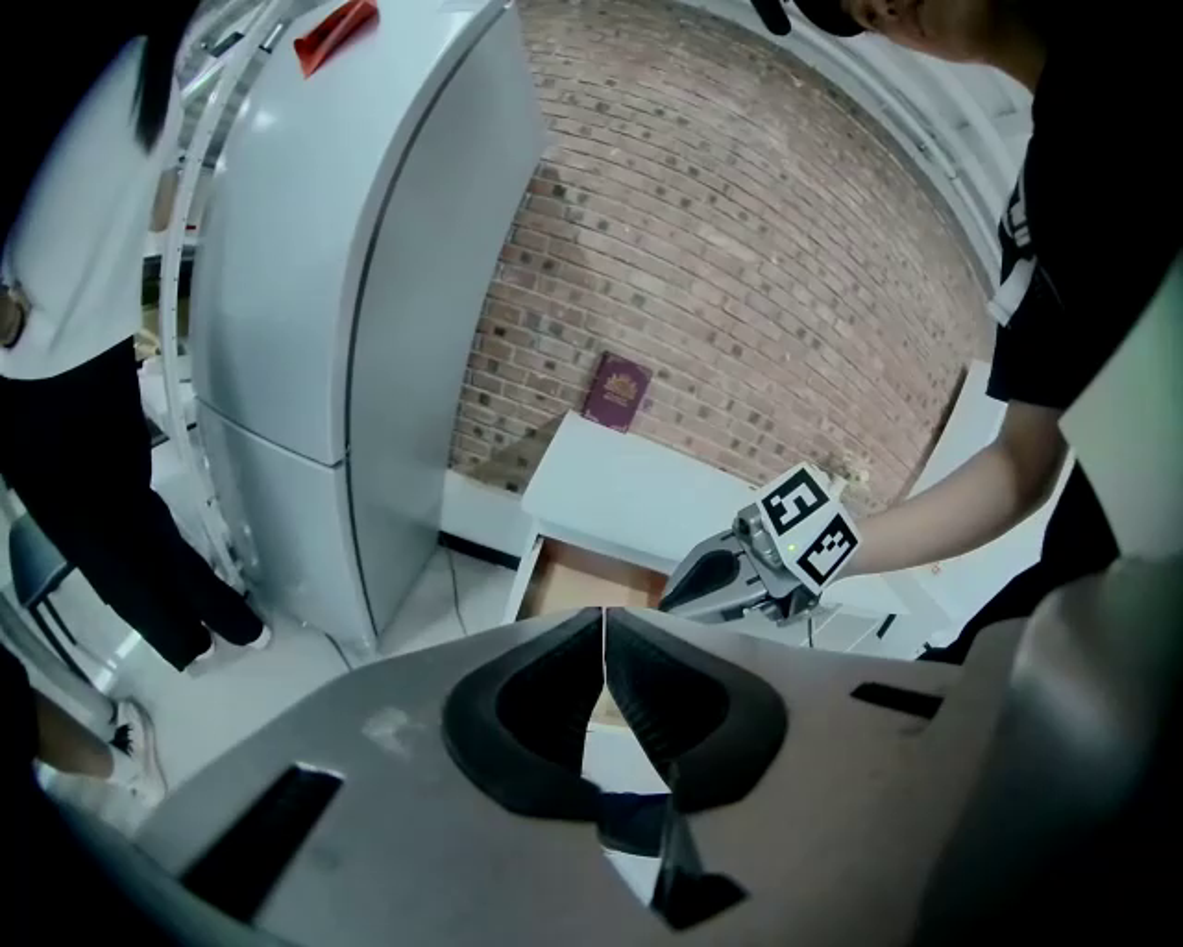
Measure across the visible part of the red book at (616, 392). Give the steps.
Physical size ≈ 16.3 cm
Endpoints: (592, 383), (640, 402)
Size in the image = √((640 - 592)² + (402 - 383)²) = 52 px
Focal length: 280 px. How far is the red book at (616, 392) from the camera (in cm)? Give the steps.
Depth = focal length × physical size / size in the image = 280 × 16.3 / 52 = 87.8 cm
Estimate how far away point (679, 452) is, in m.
0.997
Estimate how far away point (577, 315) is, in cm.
79.7
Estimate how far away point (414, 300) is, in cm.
41.2
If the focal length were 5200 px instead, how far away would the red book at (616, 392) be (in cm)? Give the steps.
Depth = focal length × physical size / size in the image = 5200 × 16.3 / 52 = 1630.0 cm
